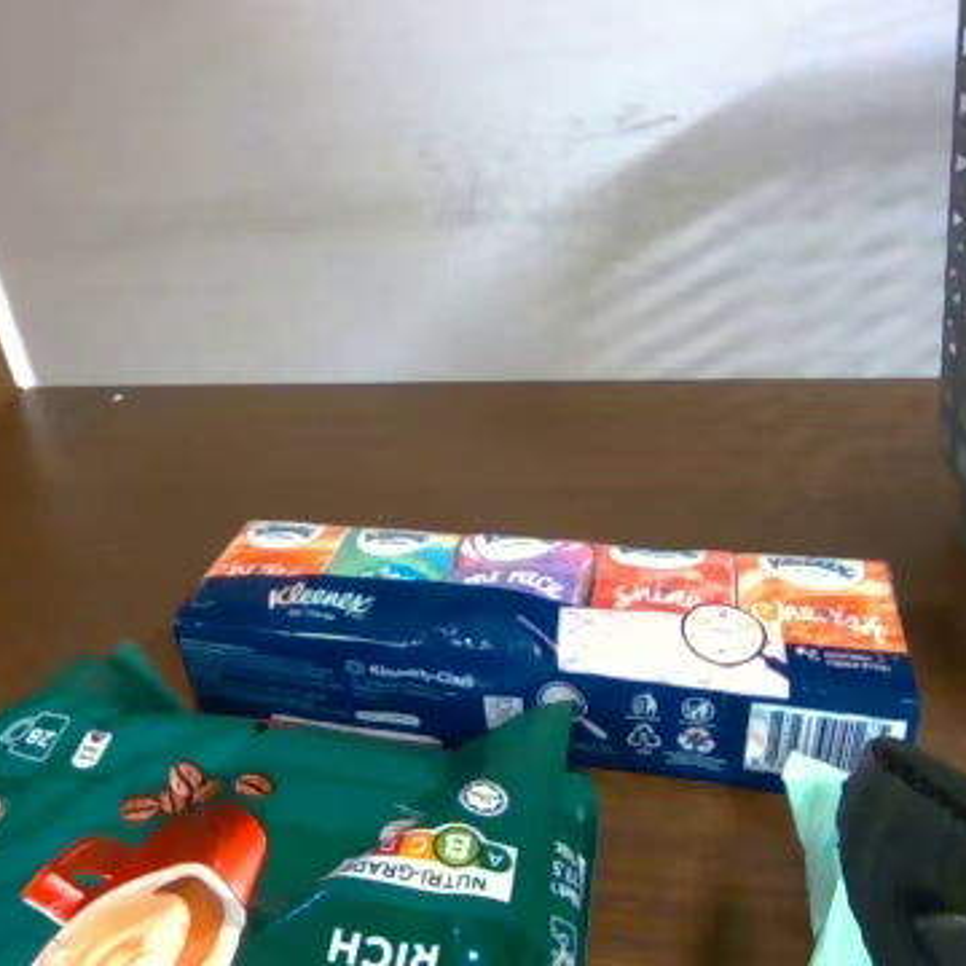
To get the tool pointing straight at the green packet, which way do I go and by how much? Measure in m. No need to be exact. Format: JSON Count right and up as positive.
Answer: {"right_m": -0.06, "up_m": -0.11}
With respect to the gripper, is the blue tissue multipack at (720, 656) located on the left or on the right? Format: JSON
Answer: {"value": "right"}
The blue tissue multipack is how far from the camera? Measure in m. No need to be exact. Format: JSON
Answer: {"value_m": 0.29}
